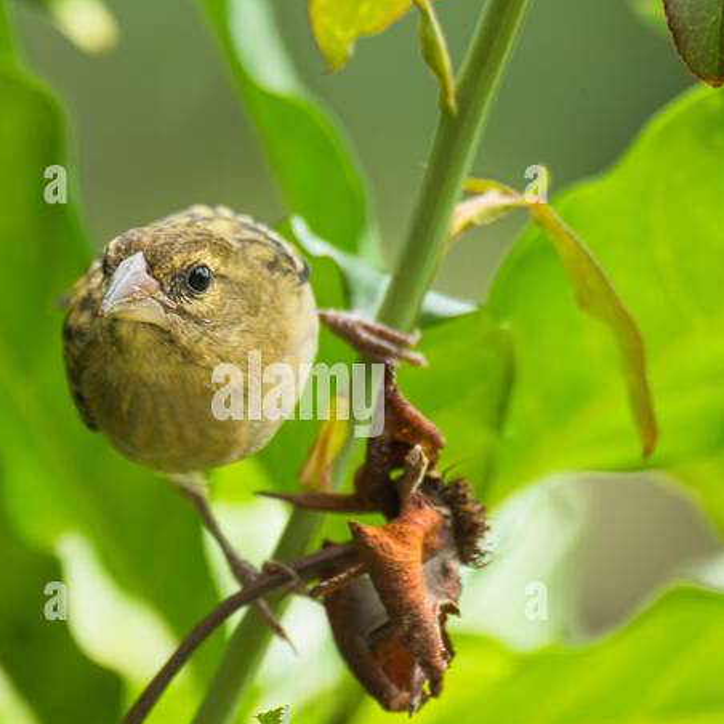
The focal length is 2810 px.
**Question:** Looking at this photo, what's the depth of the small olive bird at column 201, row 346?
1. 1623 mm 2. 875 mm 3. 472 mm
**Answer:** 3

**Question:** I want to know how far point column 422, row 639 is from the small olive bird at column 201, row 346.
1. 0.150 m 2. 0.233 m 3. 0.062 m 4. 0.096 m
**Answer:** 3

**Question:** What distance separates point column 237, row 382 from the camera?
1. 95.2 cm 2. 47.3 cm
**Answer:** 2

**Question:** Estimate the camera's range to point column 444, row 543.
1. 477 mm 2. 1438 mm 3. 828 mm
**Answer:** 1

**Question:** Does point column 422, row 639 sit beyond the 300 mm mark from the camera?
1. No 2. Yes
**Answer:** 2

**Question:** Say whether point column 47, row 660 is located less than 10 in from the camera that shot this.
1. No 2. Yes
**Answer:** 1

